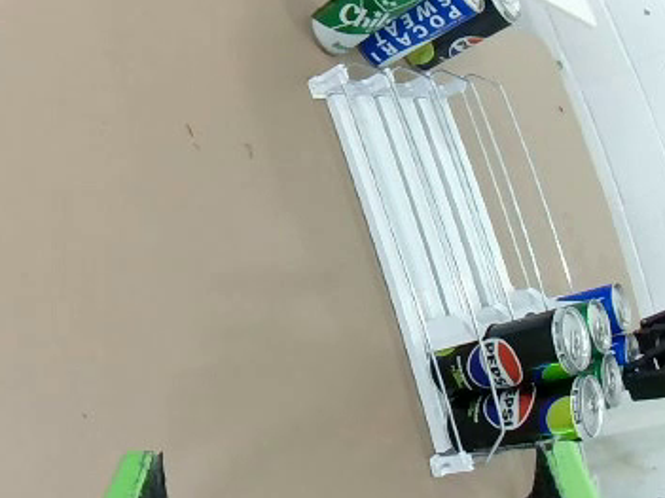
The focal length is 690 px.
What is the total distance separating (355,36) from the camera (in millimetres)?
639

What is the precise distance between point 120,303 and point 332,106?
0.301 meters

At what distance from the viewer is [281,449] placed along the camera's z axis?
480 millimetres

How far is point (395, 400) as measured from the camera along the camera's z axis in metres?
0.585

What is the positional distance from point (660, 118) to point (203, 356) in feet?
5.989

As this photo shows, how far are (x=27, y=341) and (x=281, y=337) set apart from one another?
19.8 centimetres

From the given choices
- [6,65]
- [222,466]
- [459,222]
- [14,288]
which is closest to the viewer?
[14,288]

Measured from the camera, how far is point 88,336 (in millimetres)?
393

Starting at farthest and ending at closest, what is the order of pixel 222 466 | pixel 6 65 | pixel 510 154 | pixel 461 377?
pixel 510 154 > pixel 461 377 > pixel 222 466 > pixel 6 65

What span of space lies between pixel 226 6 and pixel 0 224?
11.63 inches

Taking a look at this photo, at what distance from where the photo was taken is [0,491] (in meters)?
0.327

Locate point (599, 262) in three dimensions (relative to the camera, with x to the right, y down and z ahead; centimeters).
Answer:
(42.6, 2.1, 103.9)

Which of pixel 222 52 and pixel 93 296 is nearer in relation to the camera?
pixel 93 296

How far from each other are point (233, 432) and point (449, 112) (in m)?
0.481

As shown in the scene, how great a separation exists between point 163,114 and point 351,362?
24.7cm

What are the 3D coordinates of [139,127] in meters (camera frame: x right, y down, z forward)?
(-0.135, -0.086, 0.463)

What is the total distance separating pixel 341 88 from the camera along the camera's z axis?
0.633 metres

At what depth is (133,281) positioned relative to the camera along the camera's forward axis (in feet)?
1.401

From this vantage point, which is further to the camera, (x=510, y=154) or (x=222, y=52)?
(x=510, y=154)

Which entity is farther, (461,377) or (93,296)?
(461,377)

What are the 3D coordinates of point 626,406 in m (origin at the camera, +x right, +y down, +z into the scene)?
(0.991, 0.516, 2.116)

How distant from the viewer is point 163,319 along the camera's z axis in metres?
0.437

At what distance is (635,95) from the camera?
1.902 meters
